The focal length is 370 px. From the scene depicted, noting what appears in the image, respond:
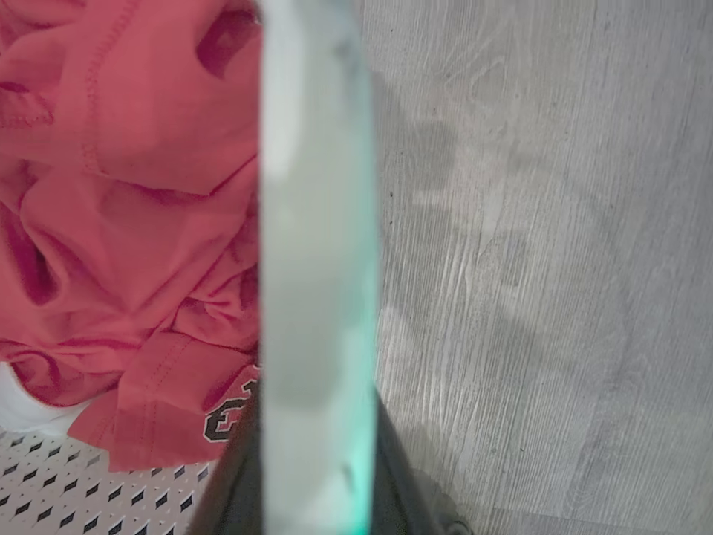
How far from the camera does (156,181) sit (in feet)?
0.448

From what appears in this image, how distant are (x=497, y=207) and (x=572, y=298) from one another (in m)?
0.108

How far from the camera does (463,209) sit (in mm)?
356

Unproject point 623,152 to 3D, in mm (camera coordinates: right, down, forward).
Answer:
(235, -102, 346)

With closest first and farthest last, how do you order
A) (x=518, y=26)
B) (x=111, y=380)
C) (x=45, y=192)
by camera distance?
(x=45, y=192)
(x=111, y=380)
(x=518, y=26)

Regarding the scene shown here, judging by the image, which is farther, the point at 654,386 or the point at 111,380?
the point at 654,386

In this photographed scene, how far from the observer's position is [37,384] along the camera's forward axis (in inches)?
6.43

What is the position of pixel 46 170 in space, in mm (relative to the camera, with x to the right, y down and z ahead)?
(-128, -40, 134)

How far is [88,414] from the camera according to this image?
16.7cm

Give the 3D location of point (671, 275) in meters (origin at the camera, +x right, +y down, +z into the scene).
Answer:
(0.283, 0.007, 0.356)

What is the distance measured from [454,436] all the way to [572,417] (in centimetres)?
11.3

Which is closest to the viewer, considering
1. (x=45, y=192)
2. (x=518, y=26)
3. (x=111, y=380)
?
(x=45, y=192)

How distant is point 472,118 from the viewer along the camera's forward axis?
347 mm

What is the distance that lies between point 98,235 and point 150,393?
0.077 metres

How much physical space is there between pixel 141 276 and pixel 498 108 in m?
0.331

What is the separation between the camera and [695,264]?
35.5 cm

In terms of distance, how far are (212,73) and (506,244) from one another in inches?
11.93

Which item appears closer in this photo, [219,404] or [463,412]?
[219,404]

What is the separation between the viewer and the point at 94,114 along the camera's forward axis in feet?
0.394

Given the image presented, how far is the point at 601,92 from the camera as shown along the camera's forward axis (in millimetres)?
340

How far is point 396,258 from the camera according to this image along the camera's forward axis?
36.3 cm

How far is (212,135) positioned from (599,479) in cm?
46.4

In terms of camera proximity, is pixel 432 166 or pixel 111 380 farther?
pixel 432 166
